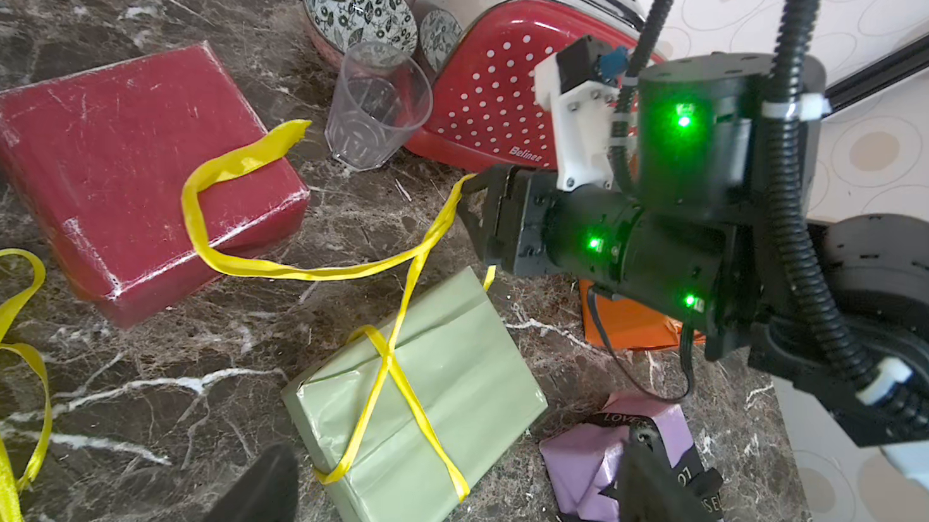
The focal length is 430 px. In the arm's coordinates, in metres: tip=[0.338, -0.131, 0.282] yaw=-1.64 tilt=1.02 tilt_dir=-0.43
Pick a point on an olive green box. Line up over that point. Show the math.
Olive green box: at (446, 362)
Spot straight below the gripper: (263, 455)
Offset right in the picture ≈ 0.111 m
Offset up in the picture ≈ 0.061 m
Picture right, in the arm's axes = (cos(yaw), sin(yaw)) = (cos(-1.64), sin(-1.64)) = (-0.069, -0.998)
Picture up, in the arm's axes = (-sin(yaw), cos(yaw)) = (0.998, -0.069)
Move = offset right · picture right + offset up · picture up = 0.111 · (-0.069, -0.998) + 0.061 · (0.998, -0.069) = (0.053, -0.115) m
Goal = tip + move = (0.338, -0.131) + (0.053, -0.115) = (0.391, -0.246) m
Distance to move = √(0.053² + (-0.115)²) = 0.127 m
Lined up before the move (within 0.02 m)? 0.127 ≥ 0.02, so no
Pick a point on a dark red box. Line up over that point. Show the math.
Dark red box: at (129, 165)
Spot straight below the gripper: (263, 455)
Offset right in the picture ≈ -0.117 m
Offset up in the picture ≈ 0.149 m
Picture right, in the arm's axes = (cos(yaw), sin(yaw)) = (cos(-1.64), sin(-1.64)) = (-0.069, -0.998)
Picture up, in the arm's axes = (-sin(yaw), cos(yaw)) = (0.998, -0.069)
Move = offset right · picture right + offset up · picture up = -0.117 · (-0.069, -0.998) + 0.149 · (0.998, -0.069) = (0.157, 0.106) m
Goal = tip + move = (0.338, -0.131) + (0.157, 0.106) = (0.495, -0.025) m
Distance to move = √(0.157² + 0.106²) = 0.189 m
Lined up before the move (within 0.02 m)? 0.189 ≥ 0.02, so no
